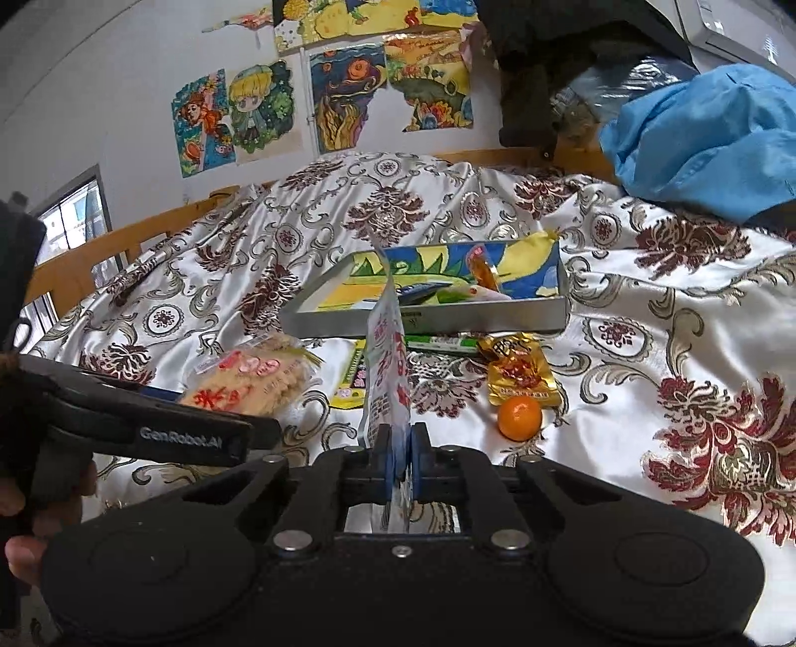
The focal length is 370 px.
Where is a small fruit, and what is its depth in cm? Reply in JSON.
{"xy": [521, 412], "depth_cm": 25.9}
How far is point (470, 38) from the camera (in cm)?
83.0
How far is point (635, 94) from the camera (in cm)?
59.2
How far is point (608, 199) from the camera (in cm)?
54.6
